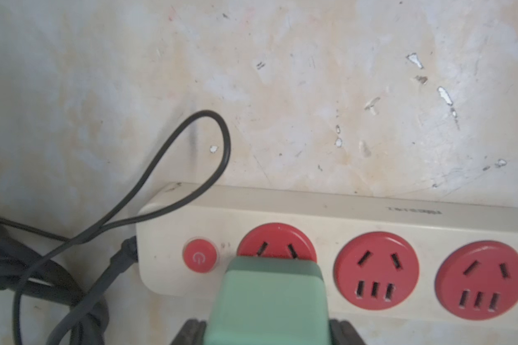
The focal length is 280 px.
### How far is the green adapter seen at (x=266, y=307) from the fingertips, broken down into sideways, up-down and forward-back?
right by 0.1 inches, then up by 0.5 inches, then back by 0.1 inches

